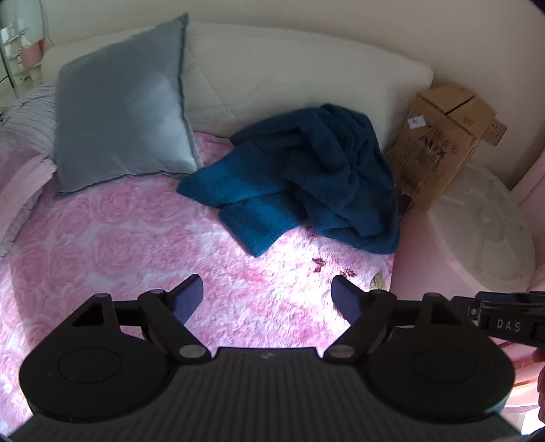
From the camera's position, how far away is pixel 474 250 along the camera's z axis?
1.435 feet

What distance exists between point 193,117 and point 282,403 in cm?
63.4

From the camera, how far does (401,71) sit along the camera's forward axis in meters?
0.430

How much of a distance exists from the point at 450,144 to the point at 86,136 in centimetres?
75.1

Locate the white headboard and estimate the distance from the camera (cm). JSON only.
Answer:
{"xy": [290, 74], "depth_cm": 47.3}

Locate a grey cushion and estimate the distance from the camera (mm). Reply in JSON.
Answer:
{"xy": [122, 115], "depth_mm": 444}

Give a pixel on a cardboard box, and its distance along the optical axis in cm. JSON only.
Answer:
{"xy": [443, 142], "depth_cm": 37.0}

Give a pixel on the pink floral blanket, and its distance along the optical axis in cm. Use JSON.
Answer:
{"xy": [136, 244], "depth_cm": 45.3}

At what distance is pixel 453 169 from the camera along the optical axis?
0.376m

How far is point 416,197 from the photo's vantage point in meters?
0.486

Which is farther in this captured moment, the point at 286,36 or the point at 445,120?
the point at 286,36

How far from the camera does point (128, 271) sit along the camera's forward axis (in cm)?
42.1

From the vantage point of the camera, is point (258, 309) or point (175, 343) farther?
point (258, 309)

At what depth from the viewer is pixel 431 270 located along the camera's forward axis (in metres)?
0.509

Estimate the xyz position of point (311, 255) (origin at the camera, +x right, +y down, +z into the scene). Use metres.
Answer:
(0.077, 0.065, 0.442)

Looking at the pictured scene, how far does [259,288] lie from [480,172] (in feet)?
2.504

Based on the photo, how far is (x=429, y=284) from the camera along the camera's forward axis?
1.762 feet

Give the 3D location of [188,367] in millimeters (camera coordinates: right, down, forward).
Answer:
(-20, 37, 53)

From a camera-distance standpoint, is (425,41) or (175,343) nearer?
(175,343)

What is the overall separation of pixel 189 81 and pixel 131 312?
57.5 cm

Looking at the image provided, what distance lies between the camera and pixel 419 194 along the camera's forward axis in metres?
0.476
